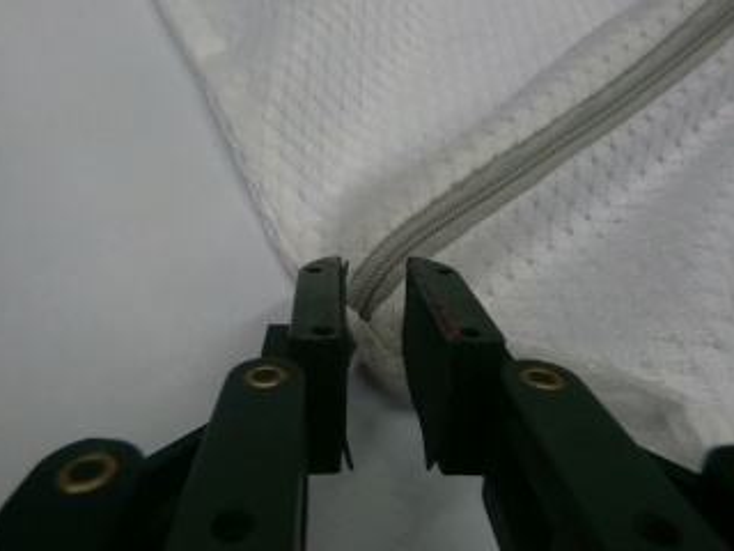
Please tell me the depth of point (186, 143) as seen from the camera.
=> Its depth is about 6.2 inches.
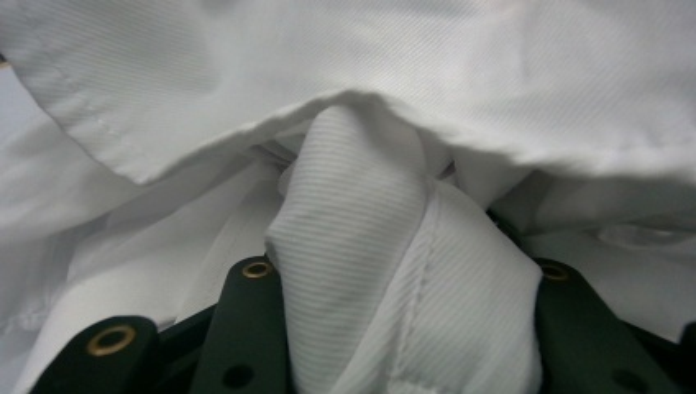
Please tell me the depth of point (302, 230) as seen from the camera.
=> Its depth is about 2.5 inches.
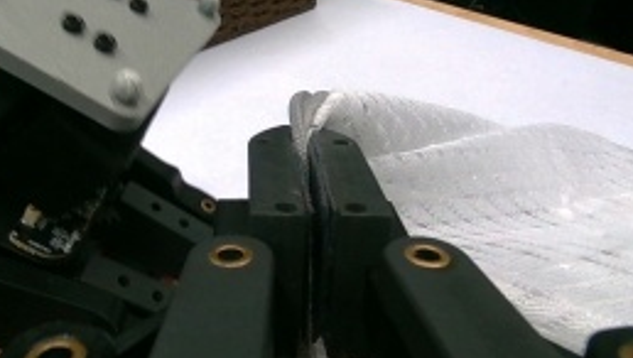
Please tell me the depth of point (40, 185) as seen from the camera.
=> Its depth is about 4.5 inches.
